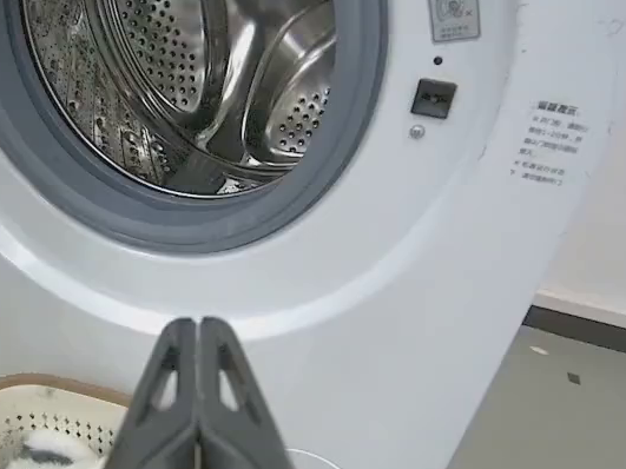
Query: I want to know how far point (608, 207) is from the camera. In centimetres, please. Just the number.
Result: 90.0
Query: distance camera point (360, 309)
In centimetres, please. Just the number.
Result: 45.4
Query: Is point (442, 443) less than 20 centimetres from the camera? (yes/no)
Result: no
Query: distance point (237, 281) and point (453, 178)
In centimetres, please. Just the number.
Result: 18.6
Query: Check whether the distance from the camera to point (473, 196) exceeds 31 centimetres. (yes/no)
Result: yes
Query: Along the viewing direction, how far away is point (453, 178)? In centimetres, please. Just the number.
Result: 40.8
